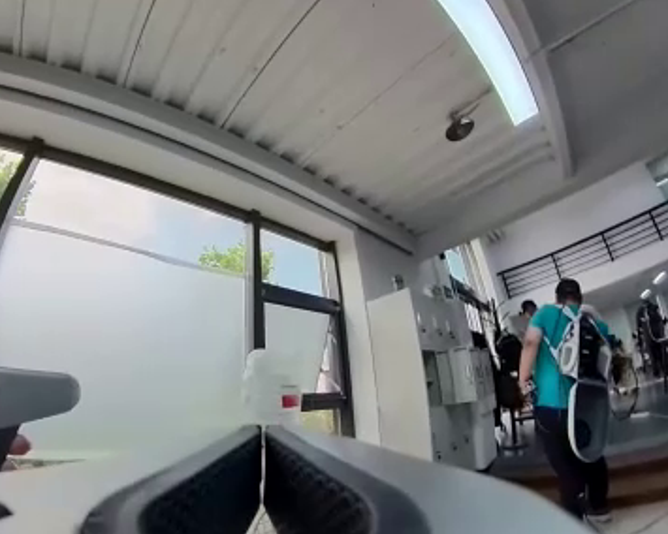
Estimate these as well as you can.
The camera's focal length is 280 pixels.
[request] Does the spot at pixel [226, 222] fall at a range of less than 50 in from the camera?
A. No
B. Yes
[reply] A.
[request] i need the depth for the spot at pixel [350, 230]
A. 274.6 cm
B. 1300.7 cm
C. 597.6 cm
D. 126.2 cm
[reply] A.
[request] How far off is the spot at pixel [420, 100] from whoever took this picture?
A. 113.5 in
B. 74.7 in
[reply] B.
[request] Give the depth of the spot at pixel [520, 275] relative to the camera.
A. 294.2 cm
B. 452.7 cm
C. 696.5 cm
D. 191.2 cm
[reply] C.
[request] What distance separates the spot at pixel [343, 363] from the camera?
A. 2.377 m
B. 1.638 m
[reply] A.
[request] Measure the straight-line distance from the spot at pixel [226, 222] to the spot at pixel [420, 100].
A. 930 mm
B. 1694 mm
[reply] B.
